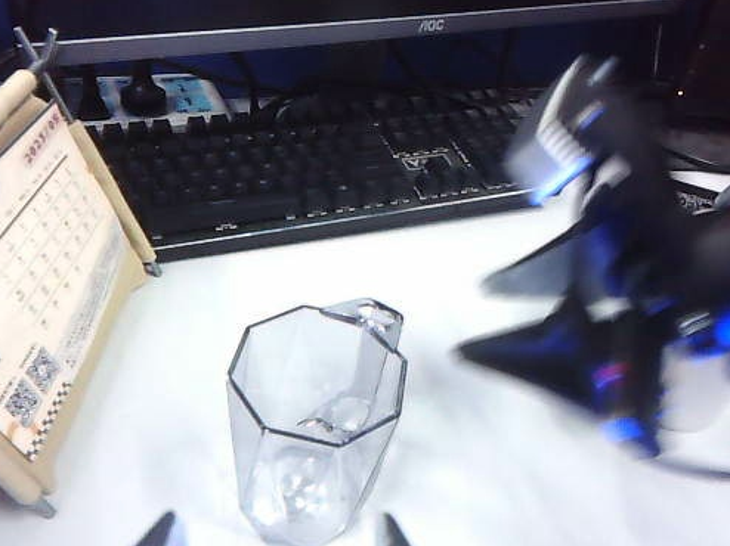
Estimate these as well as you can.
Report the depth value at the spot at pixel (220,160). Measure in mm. Approximately 527 millimetres.
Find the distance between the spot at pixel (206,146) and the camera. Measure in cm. 53.6 centimetres from the camera.
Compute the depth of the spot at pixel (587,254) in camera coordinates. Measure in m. 0.319 metres, roughly.
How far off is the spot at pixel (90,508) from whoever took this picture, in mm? 343 millimetres, roughly.
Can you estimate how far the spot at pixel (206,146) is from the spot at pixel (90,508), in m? About 0.295 metres, straight-line.
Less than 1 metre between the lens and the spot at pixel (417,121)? yes
